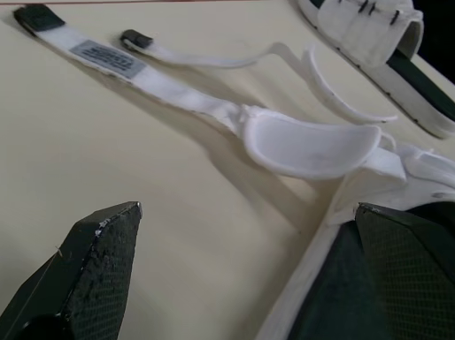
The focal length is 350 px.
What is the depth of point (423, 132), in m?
0.41
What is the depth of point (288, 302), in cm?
14.9
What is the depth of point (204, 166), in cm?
19.3
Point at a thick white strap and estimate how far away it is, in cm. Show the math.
Pixel: (370, 23)
Edges: (319, 24), (422, 30)
Size in the image = sqrt((422 - 319)**2 + (30 - 24)**2) = 103 px
Real size ~ 12.0 cm
Depth = focal length * real size / size in the image = 350 * 12.0 / 103 = 40.8 cm
